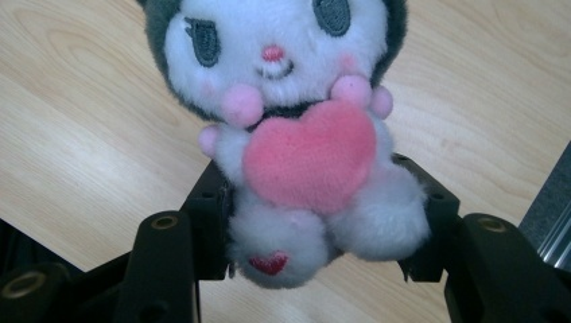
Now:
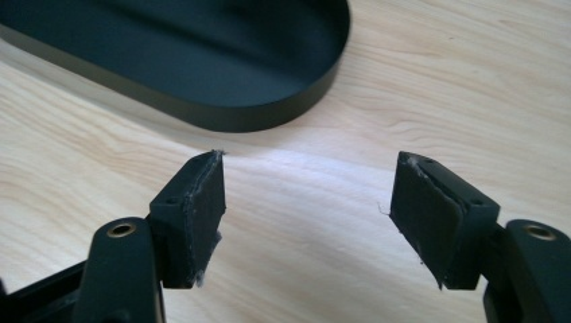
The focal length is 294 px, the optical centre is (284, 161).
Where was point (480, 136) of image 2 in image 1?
[451, 57]
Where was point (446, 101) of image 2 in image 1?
[436, 20]
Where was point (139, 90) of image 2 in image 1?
out of view
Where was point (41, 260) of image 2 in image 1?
[113, 96]
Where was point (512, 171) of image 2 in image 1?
[464, 90]
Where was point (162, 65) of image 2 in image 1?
out of view
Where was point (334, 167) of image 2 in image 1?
hidden
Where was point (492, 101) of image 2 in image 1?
[476, 27]
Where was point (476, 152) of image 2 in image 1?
[442, 70]
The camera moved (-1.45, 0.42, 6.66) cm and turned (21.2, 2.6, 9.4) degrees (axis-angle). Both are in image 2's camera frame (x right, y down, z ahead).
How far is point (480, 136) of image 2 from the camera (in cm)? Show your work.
Match in image 1: (451, 57)
Lens distortion: small
Corrected for the turn = (451, 57) rotated by (-21.2, -2.6, -9.4) degrees = (414, 148)
Shift in x = 414 - 480 = -66 px
Pixels from centre = 414 - 284 = 130 px
Depth = (focal length * move right - pixels from centre * move ahead) / shift = (294 * (-1.45) - 130 * 6.66) / (-66) = (-426.3 - 865.8) / (-66) = -1292.1 / (-66) = 19.6 cm
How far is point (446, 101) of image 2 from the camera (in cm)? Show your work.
Match in image 1: (436, 20)
Lens distortion: small
Corrected for the turn = (436, 20) rotated by (-21.2, -2.6, -9.4) degrees = (391, 121)
Shift in x = 391 - 446 = -55 px
Pixels from centre = 391 - 284 = 107 px
Depth = (focal length * move right - pixels from centre * move ahead) / shift = (294 * (-1.45) - 107 * 6.66) / (-55) = (-426.3 - 712.62) / (-55) = -1138.92 / (-55) = 20.7 cm
